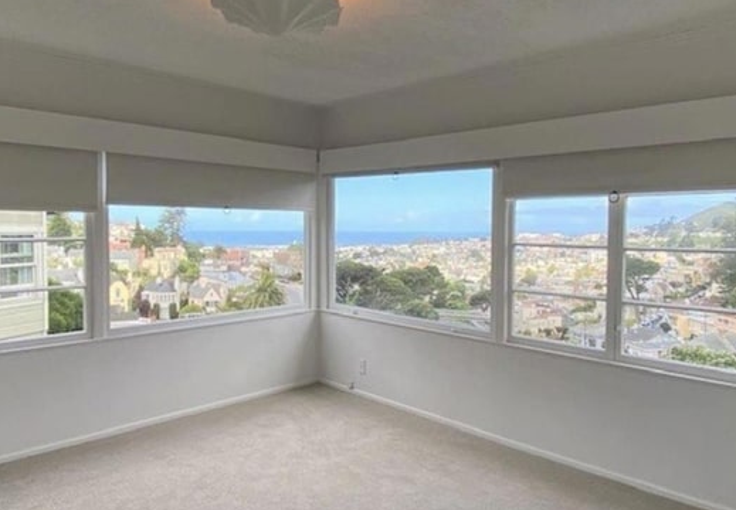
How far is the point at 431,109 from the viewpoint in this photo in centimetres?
408

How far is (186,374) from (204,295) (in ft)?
2.06

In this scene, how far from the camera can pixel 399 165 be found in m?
4.25

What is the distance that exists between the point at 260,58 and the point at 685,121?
2520mm

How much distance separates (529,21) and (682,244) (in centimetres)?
149

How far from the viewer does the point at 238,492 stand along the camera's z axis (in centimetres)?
301

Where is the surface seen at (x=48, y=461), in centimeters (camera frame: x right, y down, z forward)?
(-196, 126, 334)

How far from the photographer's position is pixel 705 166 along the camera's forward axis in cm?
287

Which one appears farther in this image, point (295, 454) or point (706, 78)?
point (295, 454)

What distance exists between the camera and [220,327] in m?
4.35

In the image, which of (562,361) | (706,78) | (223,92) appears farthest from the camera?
(223,92)

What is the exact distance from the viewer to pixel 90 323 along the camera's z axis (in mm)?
3635

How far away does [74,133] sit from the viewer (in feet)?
11.1

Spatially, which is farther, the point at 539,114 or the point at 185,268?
the point at 185,268

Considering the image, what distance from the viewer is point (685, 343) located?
120 inches

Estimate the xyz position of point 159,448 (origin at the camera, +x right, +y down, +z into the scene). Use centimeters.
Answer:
(-136, 126, 355)

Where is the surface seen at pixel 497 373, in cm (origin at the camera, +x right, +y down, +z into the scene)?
(89, 81, 376)

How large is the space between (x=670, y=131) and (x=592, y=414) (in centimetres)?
171

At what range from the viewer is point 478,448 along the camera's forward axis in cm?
366

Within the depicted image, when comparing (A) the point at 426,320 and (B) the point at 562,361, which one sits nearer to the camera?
(B) the point at 562,361

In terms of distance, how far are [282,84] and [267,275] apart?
168 centimetres

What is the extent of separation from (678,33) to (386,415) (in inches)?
125

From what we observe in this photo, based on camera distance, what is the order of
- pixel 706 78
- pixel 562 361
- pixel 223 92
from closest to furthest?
pixel 706 78
pixel 562 361
pixel 223 92
